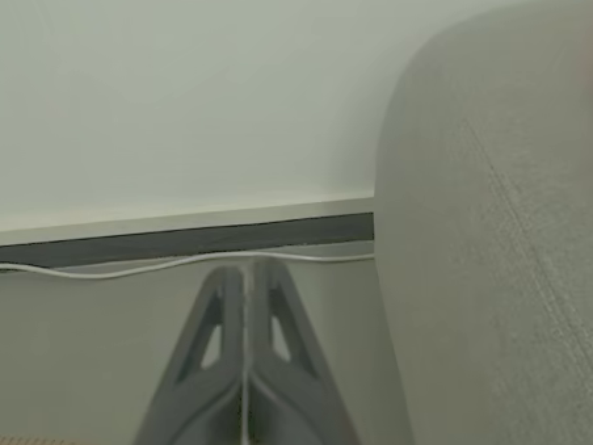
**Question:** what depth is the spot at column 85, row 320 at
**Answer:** 76.5 cm or so.

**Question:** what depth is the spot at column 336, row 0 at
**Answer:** 65.4 cm or so.

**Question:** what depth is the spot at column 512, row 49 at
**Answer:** 43.8 cm or so.

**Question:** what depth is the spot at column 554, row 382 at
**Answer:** 26.5 cm or so.

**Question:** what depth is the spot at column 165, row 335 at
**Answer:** 73.8 cm or so.

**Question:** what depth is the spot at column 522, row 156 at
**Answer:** 35.3 cm or so.

